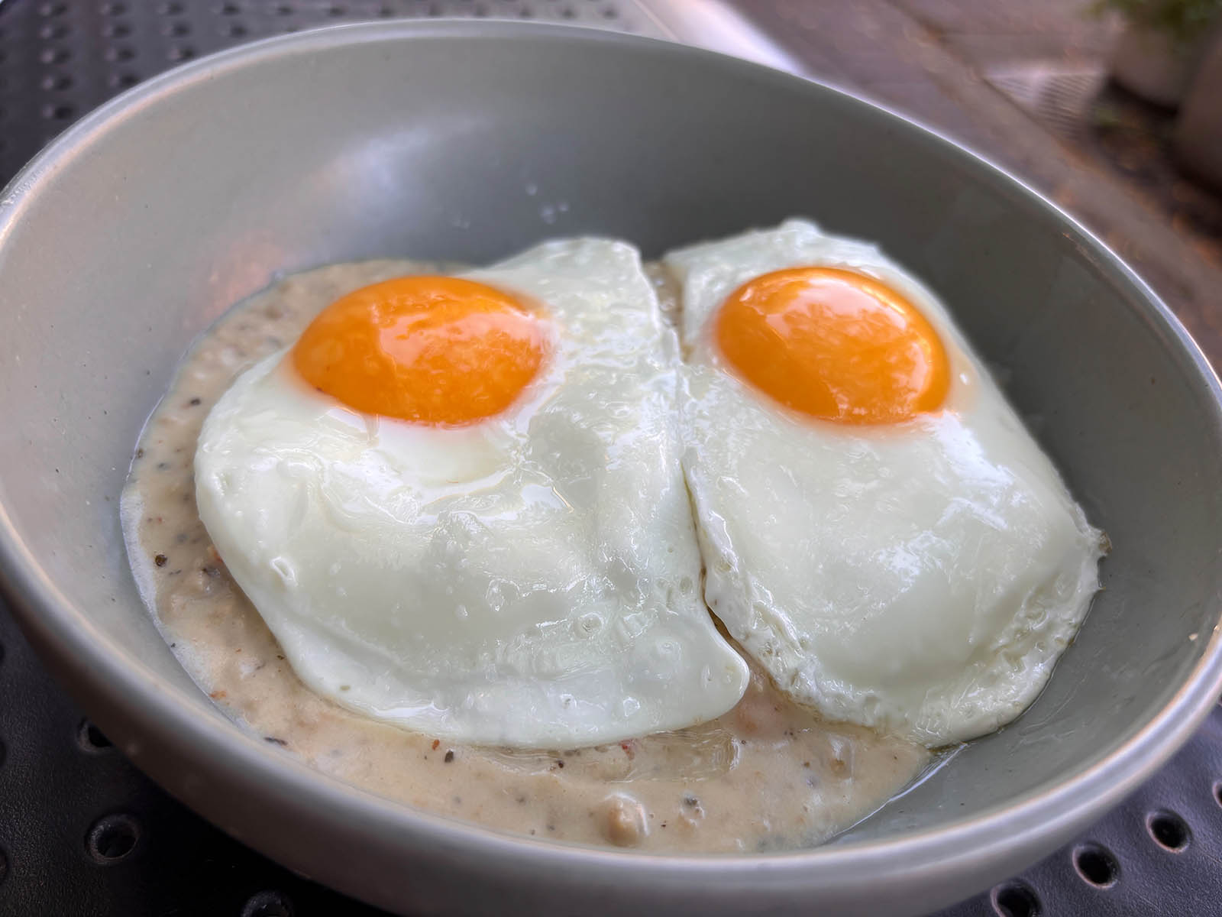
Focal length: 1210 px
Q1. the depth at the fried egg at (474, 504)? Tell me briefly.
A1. Its depth is about 17.8 centimetres.

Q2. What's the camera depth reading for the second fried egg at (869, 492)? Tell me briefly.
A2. Approximately 18.5 centimetres.

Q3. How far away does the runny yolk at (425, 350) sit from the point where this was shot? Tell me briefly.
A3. 18.9 centimetres, roughly.

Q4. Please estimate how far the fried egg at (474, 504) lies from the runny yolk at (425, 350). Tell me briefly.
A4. Approximately 2.8 centimetres.

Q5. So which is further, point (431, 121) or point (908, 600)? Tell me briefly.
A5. Point (431, 121).

